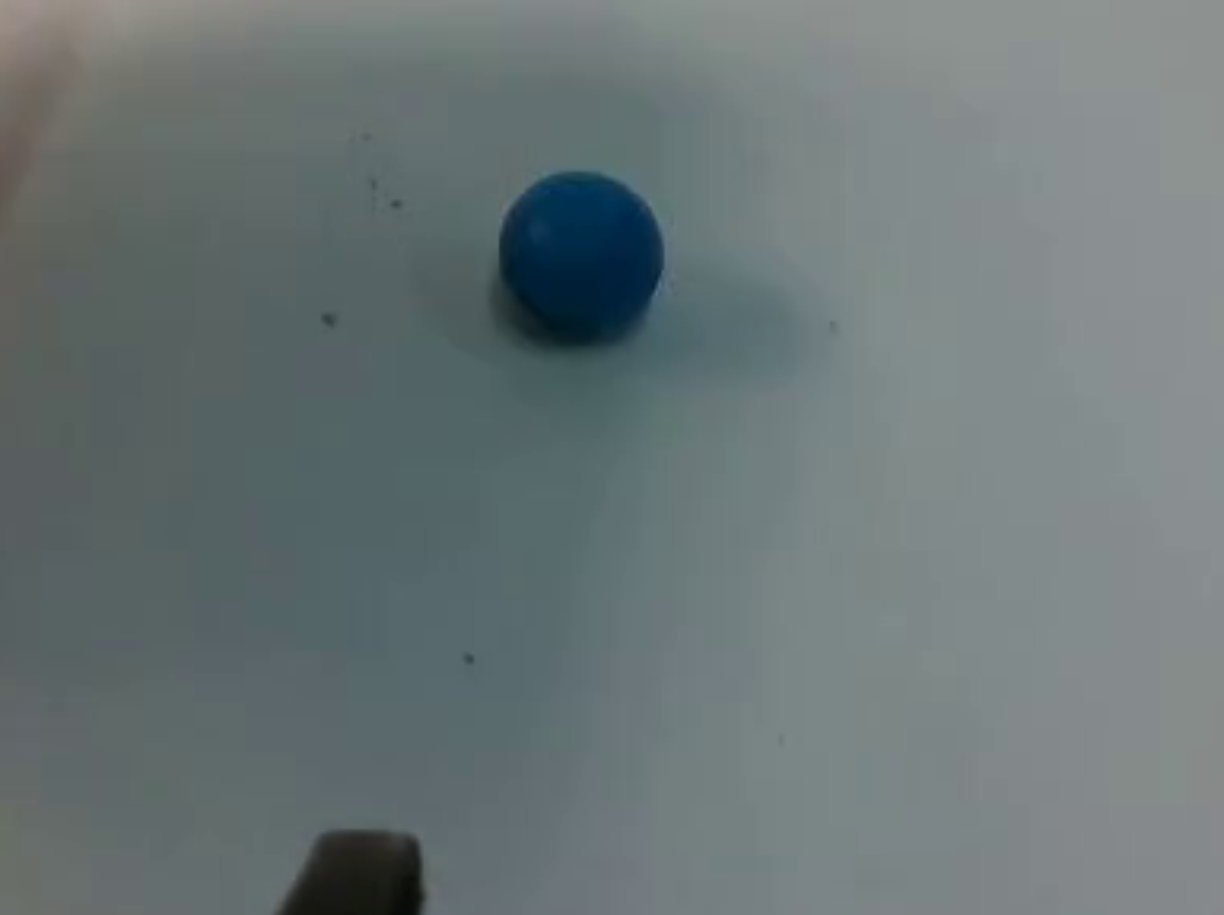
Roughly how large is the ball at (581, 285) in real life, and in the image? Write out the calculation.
True span ≈ 4.7 cm
Edge pixels: (581, 173), (581, 347)
Span in the image = 347 - 173 = 174 px
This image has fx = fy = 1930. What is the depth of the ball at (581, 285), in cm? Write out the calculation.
Depth = focal length · true span / span in the image = 1930 · 4.7 / 174 = 52.1 cm
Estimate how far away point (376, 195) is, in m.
0.549
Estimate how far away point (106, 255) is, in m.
0.536
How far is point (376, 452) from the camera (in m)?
0.486
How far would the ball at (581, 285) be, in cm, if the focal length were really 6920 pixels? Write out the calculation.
Depth = focal length · true span / span in the image = 6920 · 4.7 / 174 = 186.9 cm
